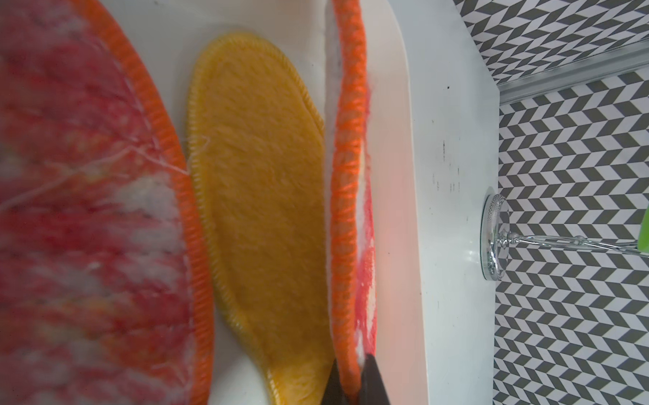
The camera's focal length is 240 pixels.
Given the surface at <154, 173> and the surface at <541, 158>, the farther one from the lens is the surface at <541, 158>.
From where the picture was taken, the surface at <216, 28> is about 9.4 centimetres away.
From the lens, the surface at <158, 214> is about 7.3 centimetres away.
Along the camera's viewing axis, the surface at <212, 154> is 8.5 centimetres out.
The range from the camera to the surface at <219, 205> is 8.8 centimetres.
